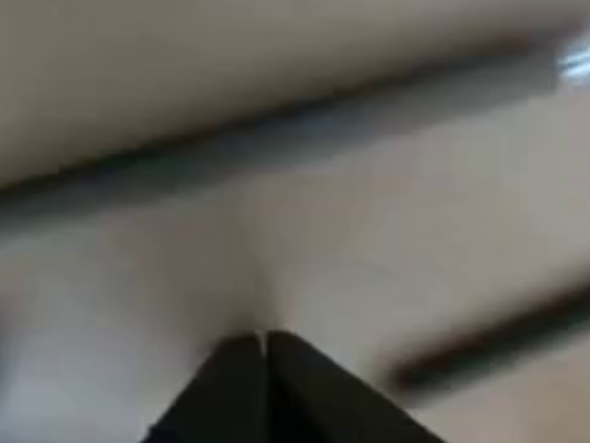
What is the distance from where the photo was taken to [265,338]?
10.8 cm

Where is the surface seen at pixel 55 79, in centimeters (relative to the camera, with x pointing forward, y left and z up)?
(8.3, 2.6, 1.5)

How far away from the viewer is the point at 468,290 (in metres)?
0.125

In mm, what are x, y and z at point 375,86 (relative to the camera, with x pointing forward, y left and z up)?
(100, -10, 17)

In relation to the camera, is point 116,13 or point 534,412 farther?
point 534,412

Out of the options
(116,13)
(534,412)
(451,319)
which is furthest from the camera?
(534,412)

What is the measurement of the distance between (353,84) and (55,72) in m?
0.037

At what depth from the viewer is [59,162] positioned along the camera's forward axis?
0.089 metres

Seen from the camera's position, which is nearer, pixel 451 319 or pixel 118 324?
pixel 118 324

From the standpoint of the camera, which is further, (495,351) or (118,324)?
(495,351)

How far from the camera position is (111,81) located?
0.086 meters

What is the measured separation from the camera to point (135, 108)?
89mm

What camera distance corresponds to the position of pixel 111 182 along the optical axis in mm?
92

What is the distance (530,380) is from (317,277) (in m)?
0.051

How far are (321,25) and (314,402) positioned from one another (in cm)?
4.3

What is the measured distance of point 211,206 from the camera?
0.100 metres

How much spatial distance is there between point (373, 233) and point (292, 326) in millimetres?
18

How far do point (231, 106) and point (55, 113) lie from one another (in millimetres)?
21

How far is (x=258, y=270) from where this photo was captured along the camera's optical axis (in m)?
0.109

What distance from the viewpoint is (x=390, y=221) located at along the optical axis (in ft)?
0.368

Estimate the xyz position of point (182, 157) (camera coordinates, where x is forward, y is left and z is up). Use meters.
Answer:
(0.094, 0.014, 0.008)

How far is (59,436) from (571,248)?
8.3 cm

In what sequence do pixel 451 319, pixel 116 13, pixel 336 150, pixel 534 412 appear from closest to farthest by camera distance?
pixel 116 13, pixel 336 150, pixel 451 319, pixel 534 412
